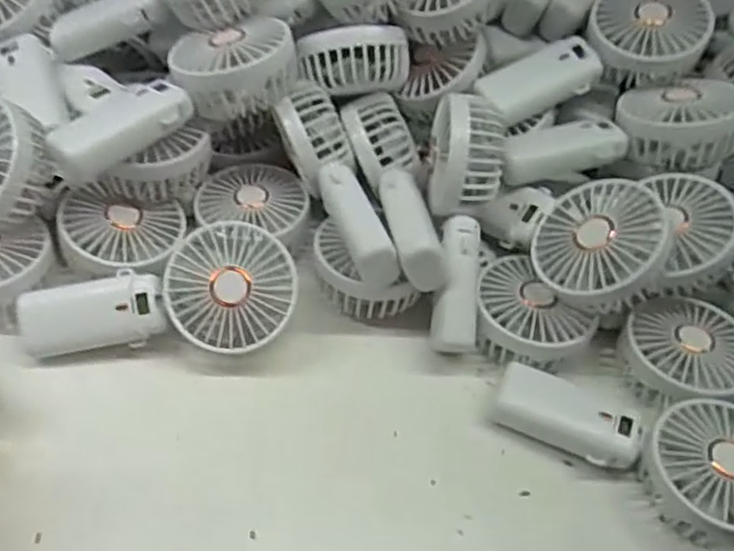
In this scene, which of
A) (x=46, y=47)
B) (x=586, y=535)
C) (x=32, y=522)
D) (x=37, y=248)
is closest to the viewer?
(x=32, y=522)

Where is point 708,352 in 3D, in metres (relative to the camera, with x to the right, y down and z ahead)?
(0.235, 0.054, 0.476)

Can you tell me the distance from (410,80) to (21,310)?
0.344 m

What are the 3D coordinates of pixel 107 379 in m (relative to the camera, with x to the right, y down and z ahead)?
(-0.176, 0.070, 0.450)

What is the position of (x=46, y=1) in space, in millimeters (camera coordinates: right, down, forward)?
(-248, -211, 520)

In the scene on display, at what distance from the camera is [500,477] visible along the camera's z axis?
0.438 metres

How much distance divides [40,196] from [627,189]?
0.405 metres

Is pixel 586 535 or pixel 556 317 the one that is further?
pixel 556 317

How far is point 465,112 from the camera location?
1.528 ft

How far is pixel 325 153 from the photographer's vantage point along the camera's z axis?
1.644 feet

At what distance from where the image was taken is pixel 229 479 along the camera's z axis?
410 mm

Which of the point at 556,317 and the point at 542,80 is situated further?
the point at 542,80

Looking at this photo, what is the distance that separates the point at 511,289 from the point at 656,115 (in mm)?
170

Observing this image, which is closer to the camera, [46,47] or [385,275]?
[385,275]

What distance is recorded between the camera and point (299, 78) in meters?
0.507

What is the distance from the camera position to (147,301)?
1.456 feet

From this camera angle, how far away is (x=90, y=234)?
1.540 ft

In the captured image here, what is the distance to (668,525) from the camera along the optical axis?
0.425 m

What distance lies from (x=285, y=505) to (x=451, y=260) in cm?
19.5

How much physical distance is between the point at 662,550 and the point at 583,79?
0.338 m

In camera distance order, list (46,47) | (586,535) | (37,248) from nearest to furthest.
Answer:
(586,535) < (37,248) < (46,47)

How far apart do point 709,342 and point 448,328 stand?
18.2 cm

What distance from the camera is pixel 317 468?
1.392ft
